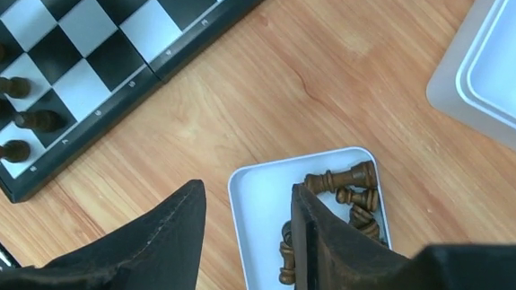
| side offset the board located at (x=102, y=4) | left 105 millimetres |
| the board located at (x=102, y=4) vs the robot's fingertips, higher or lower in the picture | higher |
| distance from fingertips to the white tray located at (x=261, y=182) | 124 millimetres |
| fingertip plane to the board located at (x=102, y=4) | 161 millimetres |
